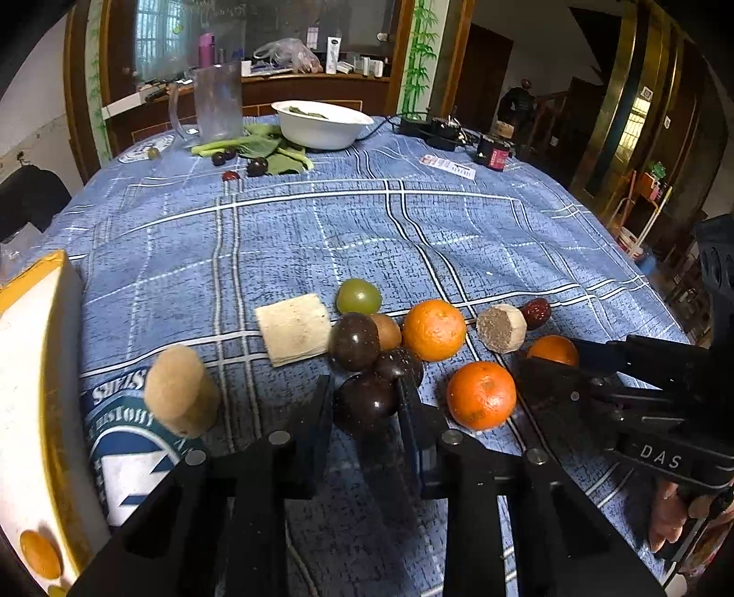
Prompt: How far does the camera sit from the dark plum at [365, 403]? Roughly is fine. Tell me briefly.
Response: It's about 114 millimeters away.

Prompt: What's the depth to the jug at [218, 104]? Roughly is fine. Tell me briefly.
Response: Maybe 300 millimeters.

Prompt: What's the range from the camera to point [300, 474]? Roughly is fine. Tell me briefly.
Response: The camera is 66 millimeters from point [300, 474].

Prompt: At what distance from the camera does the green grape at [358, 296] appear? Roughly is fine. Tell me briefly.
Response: 161 millimeters.

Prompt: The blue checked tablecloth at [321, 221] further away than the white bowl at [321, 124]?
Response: No.

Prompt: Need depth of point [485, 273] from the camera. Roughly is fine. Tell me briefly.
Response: Estimated at 210 millimeters.

